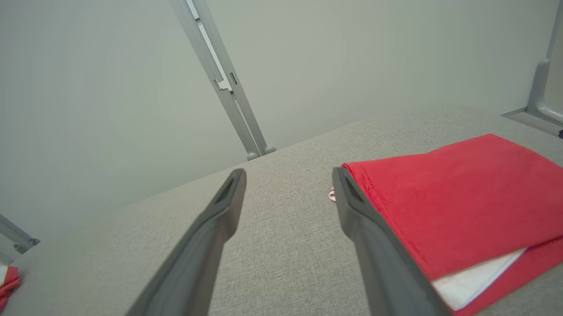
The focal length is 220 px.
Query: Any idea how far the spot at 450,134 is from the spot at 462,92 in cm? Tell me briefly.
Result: approx 58.2 centimeters
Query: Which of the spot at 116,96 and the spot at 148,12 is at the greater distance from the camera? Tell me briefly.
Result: That's the spot at 116,96.
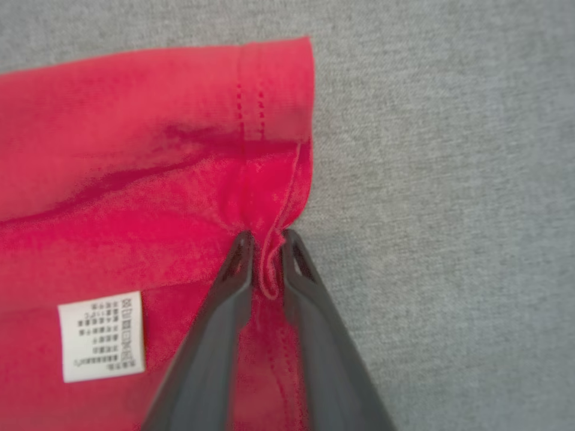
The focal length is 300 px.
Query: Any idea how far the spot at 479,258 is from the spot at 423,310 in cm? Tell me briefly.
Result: approx 2.6 centimeters
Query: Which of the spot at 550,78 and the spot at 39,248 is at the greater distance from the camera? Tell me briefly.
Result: That's the spot at 550,78.
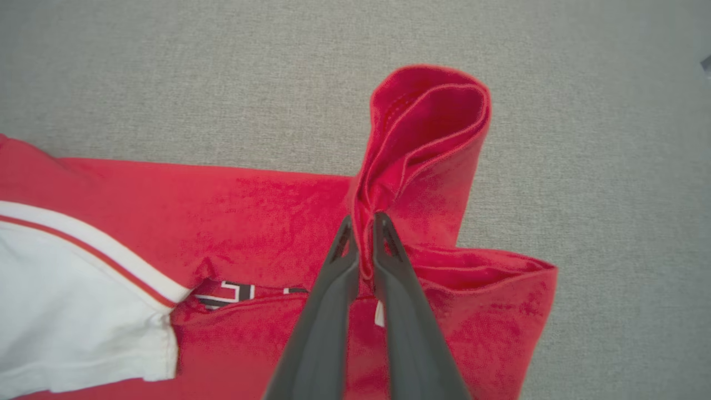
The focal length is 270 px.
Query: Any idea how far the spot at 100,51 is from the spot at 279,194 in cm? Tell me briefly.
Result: approx 20.3 centimeters
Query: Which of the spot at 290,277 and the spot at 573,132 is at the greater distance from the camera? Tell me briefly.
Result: That's the spot at 573,132.
